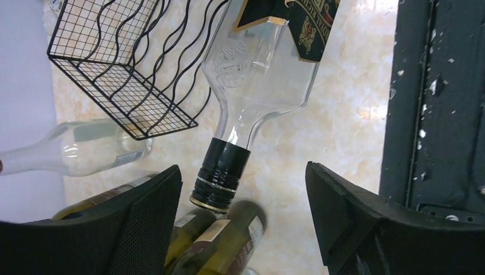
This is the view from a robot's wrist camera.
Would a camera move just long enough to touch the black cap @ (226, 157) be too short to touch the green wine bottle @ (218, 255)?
yes
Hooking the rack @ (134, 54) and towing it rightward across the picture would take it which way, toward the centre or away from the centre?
toward the centre
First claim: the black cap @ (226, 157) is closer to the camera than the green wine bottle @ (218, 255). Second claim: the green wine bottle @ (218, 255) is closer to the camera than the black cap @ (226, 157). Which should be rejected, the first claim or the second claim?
the second claim
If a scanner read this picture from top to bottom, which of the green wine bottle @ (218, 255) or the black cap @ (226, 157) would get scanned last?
the green wine bottle
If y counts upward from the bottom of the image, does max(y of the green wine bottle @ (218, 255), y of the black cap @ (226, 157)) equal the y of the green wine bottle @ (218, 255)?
no
